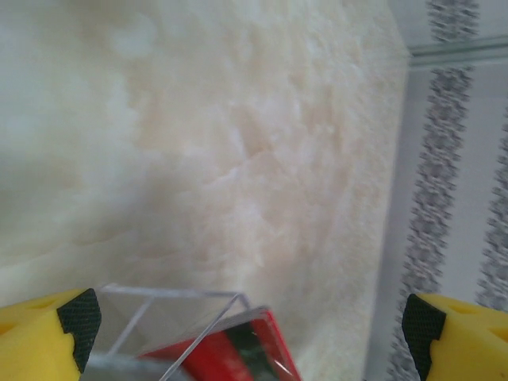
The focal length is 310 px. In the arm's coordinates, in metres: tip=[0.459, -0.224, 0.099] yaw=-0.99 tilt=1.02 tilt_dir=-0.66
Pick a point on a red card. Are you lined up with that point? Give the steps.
Red card: at (239, 349)
Going straight down, the gripper lands at: (99, 253)
Error right in the image ≈ 0.017 m
Error up in the image ≈ -0.031 m
Image right, in the arm's axes = (cos(yaw), sin(yaw)) = (cos(-0.99), sin(-0.99)) = (0.549, -0.836)
Image up, in the arm's axes = (-sin(yaw), cos(yaw)) = (0.836, 0.549)
Move = error right × image right + error up × image up = 0.017 × (0.549, -0.836) + (-0.031) × (0.836, 0.549) = (-0.017, -0.031) m
New position = tip + move = (0.459, -0.224) + (-0.017, -0.031) = (0.442, -0.255) m
Length of the move = √((-0.017)² + (-0.031)²) = 0.035 m
Lined up (within 0.02 m)? 0.035 ≥ 0.02, so no
